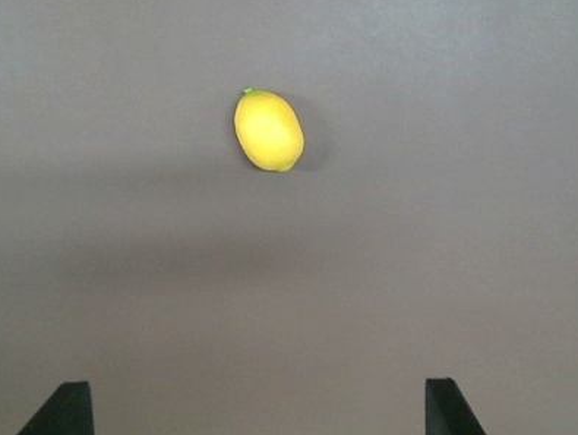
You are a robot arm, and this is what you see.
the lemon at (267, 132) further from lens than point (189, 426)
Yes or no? No
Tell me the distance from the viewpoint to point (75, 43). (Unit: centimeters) 59.3
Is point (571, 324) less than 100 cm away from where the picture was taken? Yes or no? Yes
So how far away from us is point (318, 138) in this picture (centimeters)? 60.3
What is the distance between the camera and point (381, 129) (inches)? 23.4
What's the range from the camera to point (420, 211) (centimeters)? 61.3
